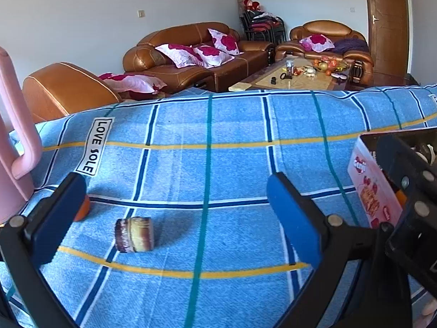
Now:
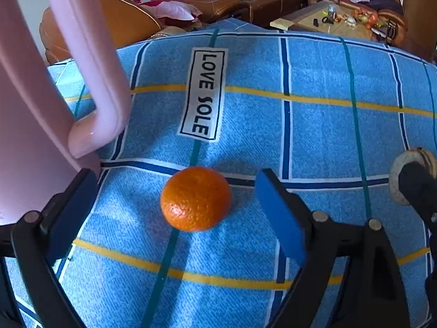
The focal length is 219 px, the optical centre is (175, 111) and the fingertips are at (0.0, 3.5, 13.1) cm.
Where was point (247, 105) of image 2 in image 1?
[116, 153]
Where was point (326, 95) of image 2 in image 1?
[181, 142]
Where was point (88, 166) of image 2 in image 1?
[24, 187]
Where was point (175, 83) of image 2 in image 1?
[80, 141]
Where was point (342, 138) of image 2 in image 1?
[190, 173]
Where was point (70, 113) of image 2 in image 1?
[15, 155]
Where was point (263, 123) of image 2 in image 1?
[125, 164]
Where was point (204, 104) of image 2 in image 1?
[93, 153]
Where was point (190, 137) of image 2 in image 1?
[81, 173]
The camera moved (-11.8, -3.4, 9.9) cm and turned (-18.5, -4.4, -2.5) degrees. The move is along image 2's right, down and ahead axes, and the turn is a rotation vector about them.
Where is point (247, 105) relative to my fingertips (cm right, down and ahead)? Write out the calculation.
Match in image 1: (116, 153)
Lens distortion: small
With the camera's turn undone = (116, 153) rotated by (18.5, 4.4, 2.5) degrees = (134, 79)
Disparity in x = 134 − 247 = -113 px
Pixels from centre = 134 − 175 = -41 px
Depth = (focal length × move right − pixels from centre × move ahead) / disparity = (219 × (-11.8) − (-41) × 9.9) / (-113) = (-2584.2 − (-405.9)) / (-113) = -2178.3 / (-113) = 19.3 cm
Right of the camera ≈ 6.6 cm
Down from the camera ≈ -0.6 cm
From the fingertips = (right, down, depth) − fingertips = (6.6, -0.6, 19.3) − (0.0, 3.5, 13.1) = (6.6, -4.1, 6.2) cm
If I closed now, would that point be between the fingertips? no
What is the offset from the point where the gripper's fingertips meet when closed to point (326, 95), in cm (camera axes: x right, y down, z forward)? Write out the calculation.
Match in image 1: (181, 142)
Lens distortion: too large to triangulate
Estimated depth ≈ 17.6 cm
Right of the camera ≈ 14.7 cm
Down from the camera ≈ -1.6 cm
From the fingertips = (right, down, depth) − fingertips = (14.7, -1.6, 17.6) − (0.0, 3.5, 13.1) = (14.7, -5.1, 4.5) cm
If I closed now, would that point be between the fingertips? no
